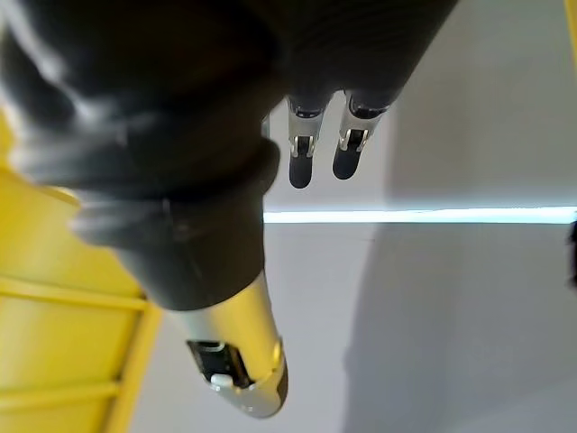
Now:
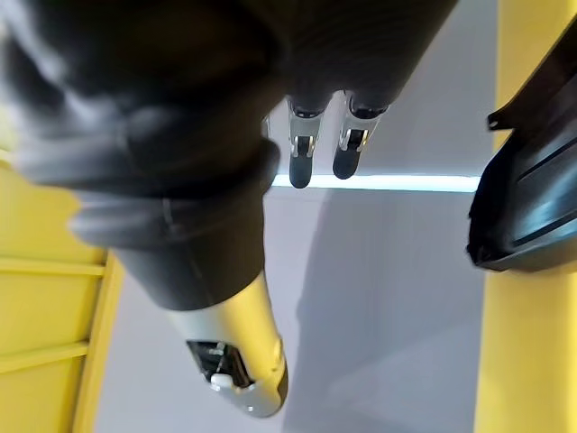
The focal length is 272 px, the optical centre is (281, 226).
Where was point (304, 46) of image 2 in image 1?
on the gripper
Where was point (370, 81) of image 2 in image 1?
on the gripper
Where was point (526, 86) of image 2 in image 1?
out of view
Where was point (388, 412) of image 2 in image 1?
out of view
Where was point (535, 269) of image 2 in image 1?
out of view
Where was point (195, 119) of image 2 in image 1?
on the gripper
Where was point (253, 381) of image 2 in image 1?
on the gripper
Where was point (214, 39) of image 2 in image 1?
on the gripper
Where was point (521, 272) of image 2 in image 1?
out of view
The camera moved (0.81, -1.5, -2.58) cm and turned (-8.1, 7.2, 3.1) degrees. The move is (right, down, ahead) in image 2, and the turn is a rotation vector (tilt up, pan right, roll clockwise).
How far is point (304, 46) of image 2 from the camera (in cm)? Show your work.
Same point in image 1: it moves with the camera, so can't triangulate
Estimated depth ≈ 5.8 cm
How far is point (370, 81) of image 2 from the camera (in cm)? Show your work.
Same point in image 1: it moves with the camera, so can't triangulate
Estimated depth ≈ 7.5 cm
